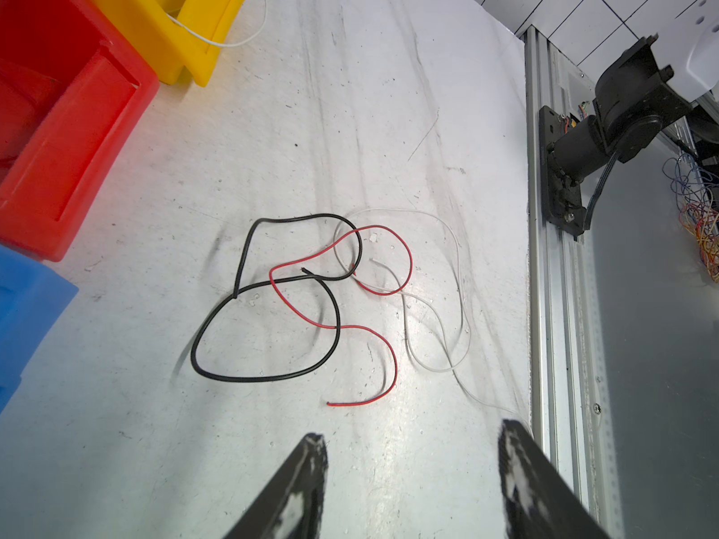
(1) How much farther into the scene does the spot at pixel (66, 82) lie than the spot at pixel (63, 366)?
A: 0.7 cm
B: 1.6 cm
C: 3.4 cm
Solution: C
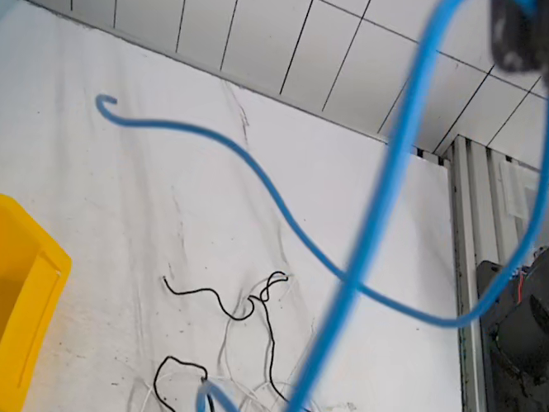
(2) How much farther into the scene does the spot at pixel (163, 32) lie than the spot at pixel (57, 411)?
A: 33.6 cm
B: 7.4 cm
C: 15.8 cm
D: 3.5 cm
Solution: A
